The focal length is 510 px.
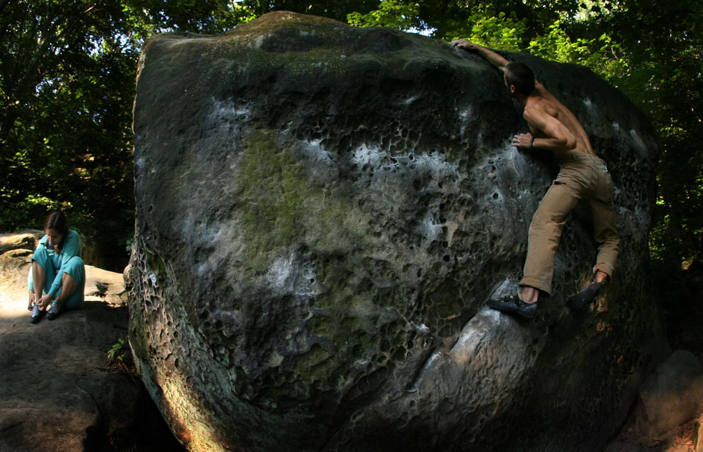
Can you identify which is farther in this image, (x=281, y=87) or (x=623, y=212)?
(x=623, y=212)

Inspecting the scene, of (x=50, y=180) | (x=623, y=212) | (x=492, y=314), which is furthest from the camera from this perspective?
(x=50, y=180)

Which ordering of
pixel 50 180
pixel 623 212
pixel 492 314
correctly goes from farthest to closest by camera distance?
pixel 50 180, pixel 623 212, pixel 492 314

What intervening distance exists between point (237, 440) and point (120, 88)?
8.67 meters

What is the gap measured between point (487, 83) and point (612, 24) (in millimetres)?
3321

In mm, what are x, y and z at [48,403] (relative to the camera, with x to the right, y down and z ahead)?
(-2208, 1294, 3746)

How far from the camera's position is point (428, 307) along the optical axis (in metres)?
3.39

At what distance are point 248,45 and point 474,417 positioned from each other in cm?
306

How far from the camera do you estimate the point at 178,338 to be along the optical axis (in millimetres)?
3643

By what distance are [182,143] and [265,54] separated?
0.90 m

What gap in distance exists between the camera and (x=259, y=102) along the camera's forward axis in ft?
11.5

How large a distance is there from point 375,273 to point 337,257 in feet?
0.85

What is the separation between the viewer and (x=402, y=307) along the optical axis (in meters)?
3.29

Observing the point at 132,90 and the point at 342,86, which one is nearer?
the point at 342,86

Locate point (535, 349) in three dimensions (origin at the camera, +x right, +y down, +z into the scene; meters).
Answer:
(1.28, 0.86, 3.57)

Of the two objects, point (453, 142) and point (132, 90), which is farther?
point (132, 90)

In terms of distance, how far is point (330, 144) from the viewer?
3541 millimetres

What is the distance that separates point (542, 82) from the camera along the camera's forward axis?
173 inches

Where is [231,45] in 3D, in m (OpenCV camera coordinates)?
(-0.88, -1.32, 3.78)

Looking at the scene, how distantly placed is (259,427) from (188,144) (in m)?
1.90

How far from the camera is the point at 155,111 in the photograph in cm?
352

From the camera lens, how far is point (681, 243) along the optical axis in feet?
21.1

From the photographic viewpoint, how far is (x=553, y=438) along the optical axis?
387 cm
